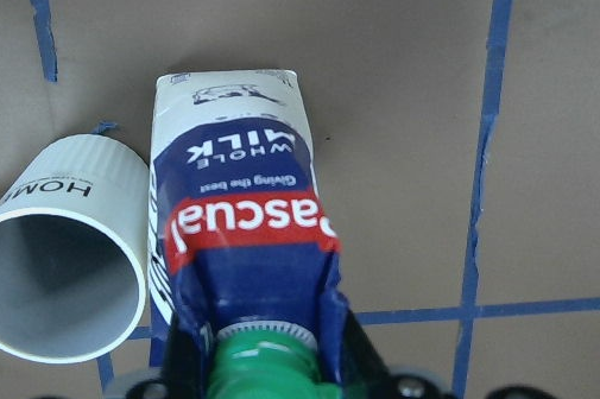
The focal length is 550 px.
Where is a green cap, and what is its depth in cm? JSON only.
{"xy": [265, 385], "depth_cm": 13.2}
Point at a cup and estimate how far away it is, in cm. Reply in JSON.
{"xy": [42, 267], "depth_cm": 30.4}
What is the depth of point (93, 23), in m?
0.294
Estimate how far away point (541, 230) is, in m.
0.341
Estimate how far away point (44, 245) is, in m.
0.317
